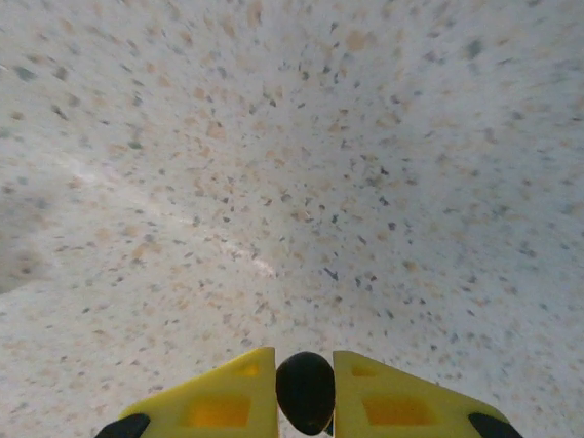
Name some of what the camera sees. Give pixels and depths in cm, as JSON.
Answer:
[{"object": "speckled stone-look tabletop", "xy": [329, 125], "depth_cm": 10.1}]

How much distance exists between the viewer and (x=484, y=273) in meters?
0.11

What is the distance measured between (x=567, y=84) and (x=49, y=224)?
14.3 centimetres

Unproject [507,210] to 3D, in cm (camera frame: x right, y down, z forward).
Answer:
(5.8, -0.2, 10.6)

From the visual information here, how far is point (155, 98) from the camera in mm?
103

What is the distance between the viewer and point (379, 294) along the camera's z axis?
12.0cm

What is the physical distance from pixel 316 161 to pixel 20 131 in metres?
0.08

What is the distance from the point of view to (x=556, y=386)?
0.418 ft

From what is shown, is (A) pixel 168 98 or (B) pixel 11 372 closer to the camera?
(A) pixel 168 98

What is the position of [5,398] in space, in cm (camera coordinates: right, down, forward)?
(-10.9, 6.8, 15.3)

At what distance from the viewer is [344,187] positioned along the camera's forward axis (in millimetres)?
107

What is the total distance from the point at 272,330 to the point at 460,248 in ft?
0.20

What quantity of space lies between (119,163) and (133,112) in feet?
0.05

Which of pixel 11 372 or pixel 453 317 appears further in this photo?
pixel 11 372

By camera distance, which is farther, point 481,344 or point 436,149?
point 481,344

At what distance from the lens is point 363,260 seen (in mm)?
116

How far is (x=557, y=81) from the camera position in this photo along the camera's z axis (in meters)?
0.09

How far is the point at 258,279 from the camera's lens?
0.12 m
